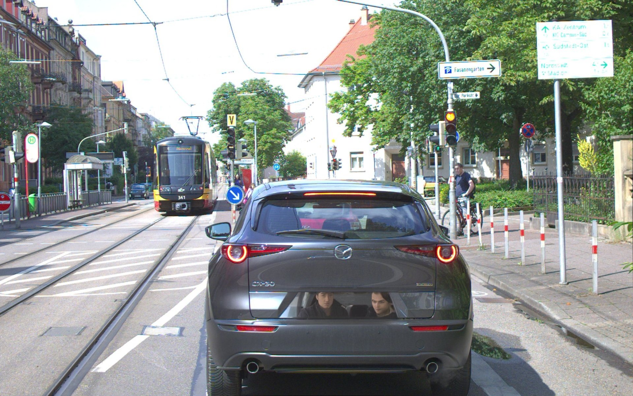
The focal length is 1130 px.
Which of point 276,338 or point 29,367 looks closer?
point 276,338

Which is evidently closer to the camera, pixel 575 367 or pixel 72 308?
pixel 575 367

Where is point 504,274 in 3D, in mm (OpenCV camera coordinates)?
(2910, 1219, 17255)

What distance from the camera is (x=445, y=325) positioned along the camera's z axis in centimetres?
704

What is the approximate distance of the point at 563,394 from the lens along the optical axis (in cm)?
834

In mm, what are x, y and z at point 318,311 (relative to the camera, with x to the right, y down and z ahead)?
(30, 744, 7207)

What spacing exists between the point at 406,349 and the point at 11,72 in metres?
65.8

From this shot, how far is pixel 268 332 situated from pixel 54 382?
233cm

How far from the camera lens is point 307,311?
685 cm

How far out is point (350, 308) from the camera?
284 inches

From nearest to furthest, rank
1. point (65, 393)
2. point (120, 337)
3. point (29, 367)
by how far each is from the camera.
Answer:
point (65, 393) → point (29, 367) → point (120, 337)

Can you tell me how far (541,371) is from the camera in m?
9.39

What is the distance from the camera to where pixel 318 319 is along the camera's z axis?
7.22m

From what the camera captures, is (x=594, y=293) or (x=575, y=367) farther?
(x=594, y=293)

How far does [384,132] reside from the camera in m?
76.3

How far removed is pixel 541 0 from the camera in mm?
36825

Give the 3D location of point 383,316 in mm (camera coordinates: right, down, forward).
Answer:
(439, 773, 7165)

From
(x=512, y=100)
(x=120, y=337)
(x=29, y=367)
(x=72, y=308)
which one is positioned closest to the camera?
(x=29, y=367)

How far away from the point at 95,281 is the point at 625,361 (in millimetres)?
9364

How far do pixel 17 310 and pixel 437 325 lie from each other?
790cm

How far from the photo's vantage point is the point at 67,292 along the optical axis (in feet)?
51.6

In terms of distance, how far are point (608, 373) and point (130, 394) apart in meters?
4.04

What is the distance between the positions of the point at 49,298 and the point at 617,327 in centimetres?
734
